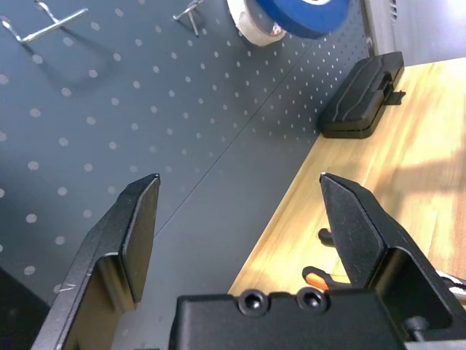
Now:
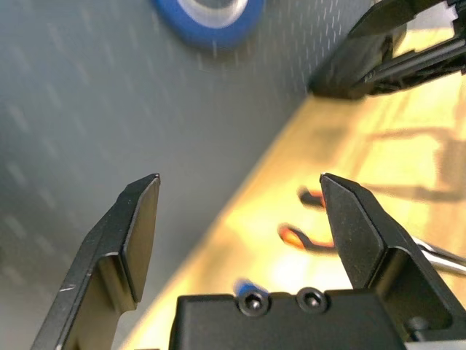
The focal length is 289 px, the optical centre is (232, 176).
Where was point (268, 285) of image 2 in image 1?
hidden
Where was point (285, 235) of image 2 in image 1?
[307, 275]
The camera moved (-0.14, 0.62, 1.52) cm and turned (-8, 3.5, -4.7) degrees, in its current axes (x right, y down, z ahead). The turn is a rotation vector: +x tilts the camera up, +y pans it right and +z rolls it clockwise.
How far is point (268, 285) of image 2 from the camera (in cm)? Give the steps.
In image 1: hidden, so can't triangulate
Depth by eye: about 27.3 cm
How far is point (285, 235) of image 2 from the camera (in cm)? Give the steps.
In image 1: (307, 275)
Lens distortion: small
With the camera's turn undone = (307, 275) rotated by (8, -3.5, 4.7) degrees = (280, 236)
Parallax in x = 280 - 285 = -5 px, too small to triangulate
Depth by eye: about 30.3 cm
